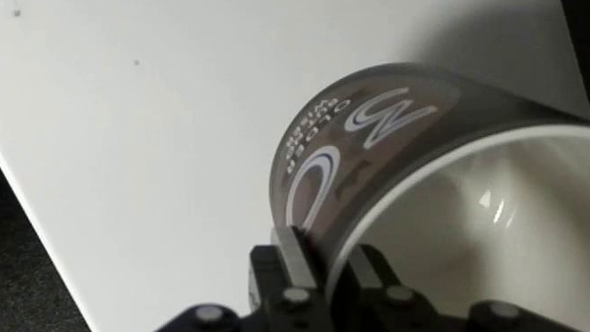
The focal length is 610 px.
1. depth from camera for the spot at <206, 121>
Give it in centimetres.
About 28.4 centimetres from the camera.
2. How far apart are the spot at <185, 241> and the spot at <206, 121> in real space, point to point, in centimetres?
~5.9 centimetres
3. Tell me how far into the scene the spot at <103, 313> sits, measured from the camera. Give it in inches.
11.3 inches, roughly.
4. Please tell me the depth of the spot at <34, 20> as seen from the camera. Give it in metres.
It's roughly 0.254 metres from the lens.
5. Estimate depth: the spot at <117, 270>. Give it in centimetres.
It's roughly 28.4 centimetres from the lens.
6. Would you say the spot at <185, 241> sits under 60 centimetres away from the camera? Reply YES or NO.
YES
